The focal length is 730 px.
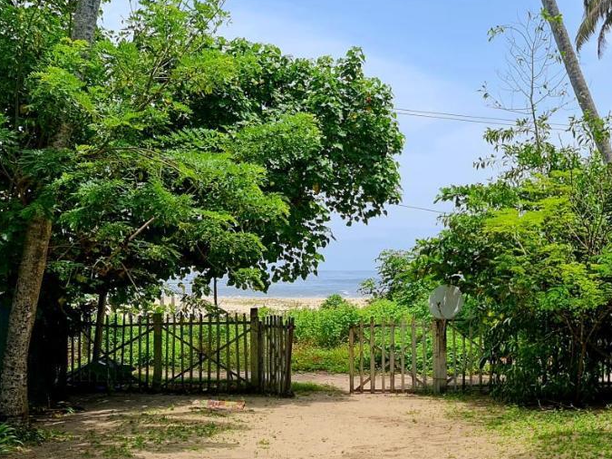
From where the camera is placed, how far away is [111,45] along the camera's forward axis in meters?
9.30

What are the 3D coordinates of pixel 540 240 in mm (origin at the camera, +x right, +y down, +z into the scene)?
(3947, 189, 11984)

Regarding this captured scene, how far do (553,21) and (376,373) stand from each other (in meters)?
8.95

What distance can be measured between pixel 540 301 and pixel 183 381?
24.0 feet

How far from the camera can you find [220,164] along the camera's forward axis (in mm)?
9089

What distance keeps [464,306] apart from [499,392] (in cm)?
188

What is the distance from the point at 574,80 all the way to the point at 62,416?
12.0 m

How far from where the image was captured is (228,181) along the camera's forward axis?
376 inches

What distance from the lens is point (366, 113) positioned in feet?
49.3

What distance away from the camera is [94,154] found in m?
9.42

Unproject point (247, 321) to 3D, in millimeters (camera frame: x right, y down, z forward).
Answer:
(-1153, 1835, 14568)

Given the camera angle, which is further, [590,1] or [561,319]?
[590,1]

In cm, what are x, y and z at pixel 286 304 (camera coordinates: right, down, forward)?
(-110, 432, 4203)

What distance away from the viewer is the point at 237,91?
1390 centimetres

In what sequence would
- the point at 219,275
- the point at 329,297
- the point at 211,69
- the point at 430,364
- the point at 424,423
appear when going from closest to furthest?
the point at 211,69, the point at 424,423, the point at 219,275, the point at 430,364, the point at 329,297

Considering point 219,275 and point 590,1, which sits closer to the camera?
point 219,275

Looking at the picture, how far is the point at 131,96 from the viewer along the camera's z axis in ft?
32.0

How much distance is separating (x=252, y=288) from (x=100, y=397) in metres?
3.75

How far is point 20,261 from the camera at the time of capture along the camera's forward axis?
1059cm

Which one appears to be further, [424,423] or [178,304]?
[178,304]

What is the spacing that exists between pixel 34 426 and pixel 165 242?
354 cm

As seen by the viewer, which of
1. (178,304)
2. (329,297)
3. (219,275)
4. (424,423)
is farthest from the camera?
(329,297)

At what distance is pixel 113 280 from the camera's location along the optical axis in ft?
45.3
